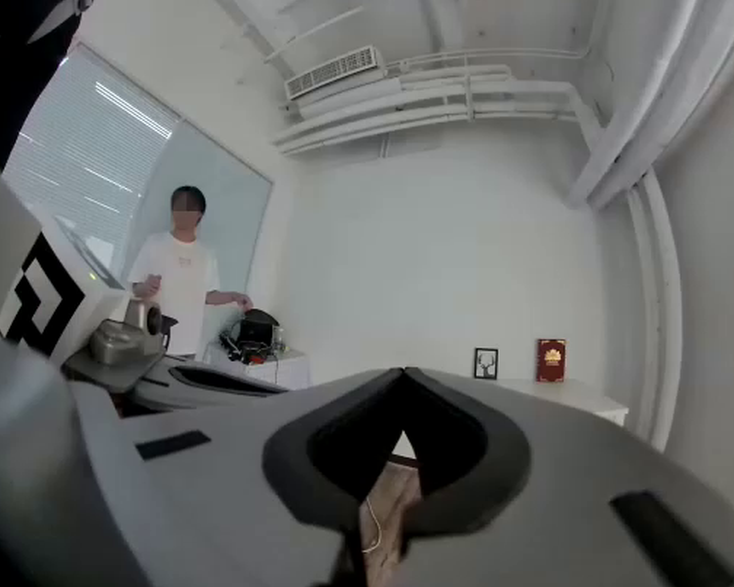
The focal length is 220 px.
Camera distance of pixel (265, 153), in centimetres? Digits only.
195.9
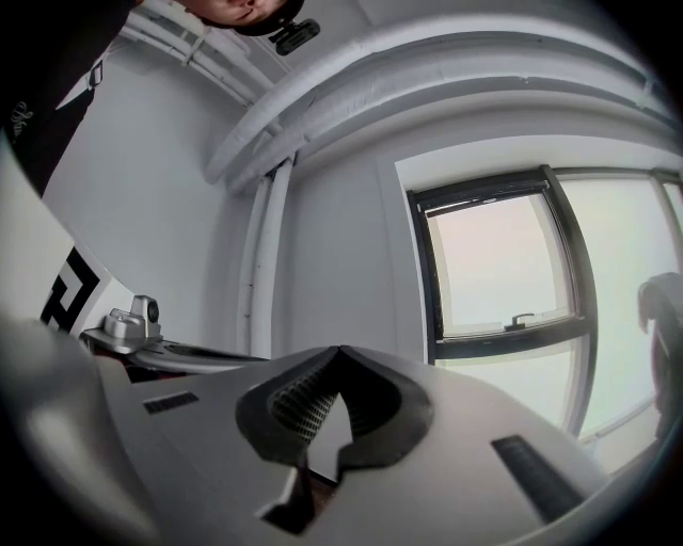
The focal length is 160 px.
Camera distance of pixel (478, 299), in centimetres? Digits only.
66.7
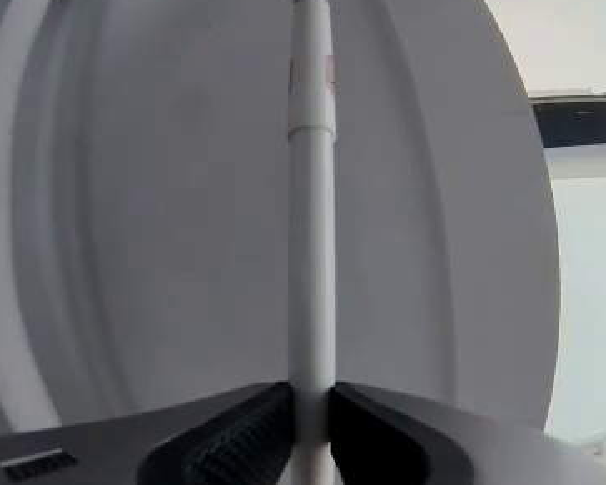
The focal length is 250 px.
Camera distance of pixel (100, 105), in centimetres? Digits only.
38.6
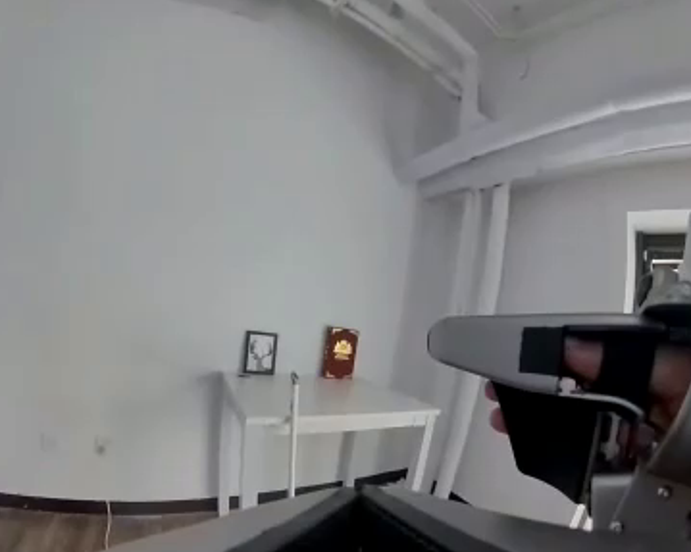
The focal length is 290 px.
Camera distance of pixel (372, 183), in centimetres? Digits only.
168.9
